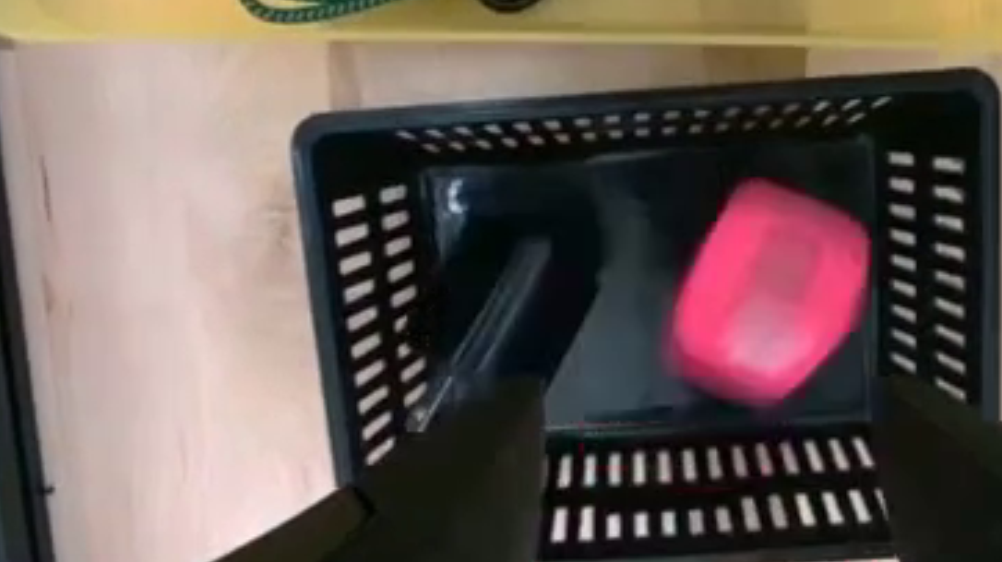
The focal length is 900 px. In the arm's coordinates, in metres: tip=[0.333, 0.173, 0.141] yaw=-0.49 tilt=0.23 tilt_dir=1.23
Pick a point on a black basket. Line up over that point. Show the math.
Black basket: at (698, 485)
Spot straight below the gripper: (692, 279)
Gap right in the picture ≈ 0.002 m
Gap up in the picture ≈ -0.055 m
Picture right, in the arm's axes = (cos(yaw), sin(yaw)) = (cos(-0.49), sin(-0.49)) = (0.882, -0.471)
Picture up, in the arm's axes = (-sin(yaw), cos(yaw)) = (0.471, 0.882)
Move = gap right × picture right + gap up × picture up = 0.002 × (0.882, -0.471) + (-0.055) × (0.471, 0.882) = (-0.024, -0.049) m
New position = tip + move = (0.333, 0.173) + (-0.024, -0.049) = (0.309, 0.124) m
Distance to move = √((-0.024)² + (-0.049)²) = 0.055 m
Lined up before moving (within 0.02 m)? 0.055 ≥ 0.02, so no
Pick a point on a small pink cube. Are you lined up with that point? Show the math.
Small pink cube: at (768, 314)
Spot straight below the gripper: (692, 279)
Gap right in the picture ≈ 0.019 m
Gap up in the picture ≈ -0.007 m
Picture right, in the arm's axes = (cos(yaw), sin(yaw)) = (cos(-0.49), sin(-0.49)) = (0.882, -0.471)
Picture up, in the arm's axes = (-sin(yaw), cos(yaw)) = (0.471, 0.882)
Move = gap right × picture right + gap up × picture up = 0.019 × (0.882, -0.471) + (-0.007) × (0.471, 0.882) = (0.013, -0.015) m
New position = tip + move = (0.333, 0.173) + (0.013, -0.015) = (0.346, 0.158) m
Distance to move = √(0.013² + (-0.015)²) = 0.01985 m
Lined up (within 0.02 m)? 0.01985 < 0.02, so yes
